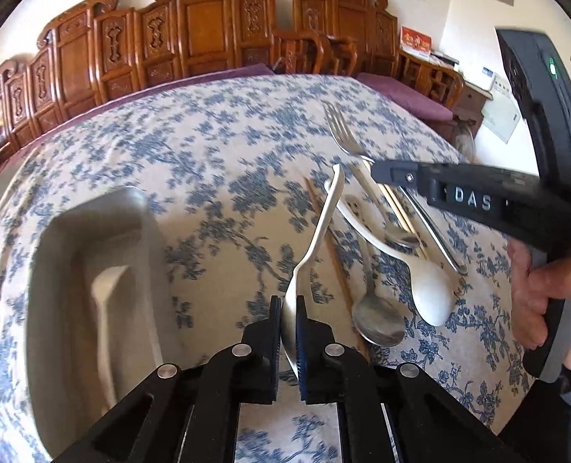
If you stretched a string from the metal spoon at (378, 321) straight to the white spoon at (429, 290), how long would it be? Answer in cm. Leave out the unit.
5.1
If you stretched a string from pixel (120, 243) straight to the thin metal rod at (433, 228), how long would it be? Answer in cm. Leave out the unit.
33.5
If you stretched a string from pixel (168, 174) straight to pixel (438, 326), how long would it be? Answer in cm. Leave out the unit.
32.9
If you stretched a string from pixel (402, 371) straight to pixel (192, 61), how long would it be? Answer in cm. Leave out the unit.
131.9
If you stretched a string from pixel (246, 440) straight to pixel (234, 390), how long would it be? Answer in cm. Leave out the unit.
9.7
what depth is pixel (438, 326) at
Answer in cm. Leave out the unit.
16.3
